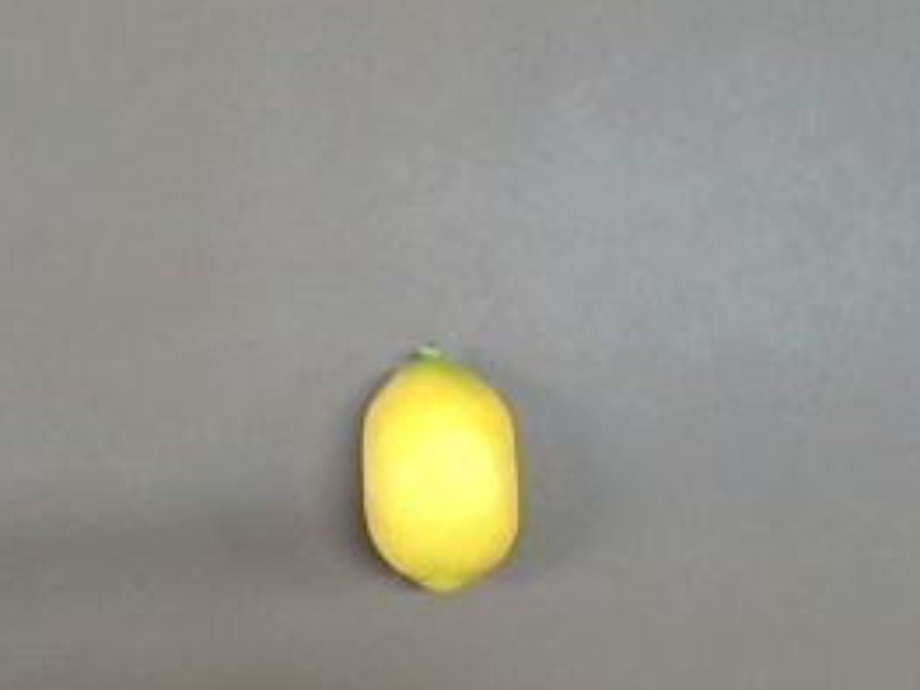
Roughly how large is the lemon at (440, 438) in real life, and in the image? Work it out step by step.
Physical size ≈ 8.9 cm
Opposite edges: (440, 352), (440, 590)
Size in the image = 590 - 352 = 238 px
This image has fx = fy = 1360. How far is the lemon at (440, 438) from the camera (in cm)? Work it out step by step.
Distance from the camera = focal length * physical size / size in the image = 1360 * 8.9 / 238 = 50.9 cm
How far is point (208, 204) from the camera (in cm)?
53.7
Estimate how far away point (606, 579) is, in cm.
55.1
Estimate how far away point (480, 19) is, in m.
0.527
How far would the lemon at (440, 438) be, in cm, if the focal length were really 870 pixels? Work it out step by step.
Distance from the camera = focal length * physical size / size in the image = 870 * 8.9 / 238 = 32.5 cm
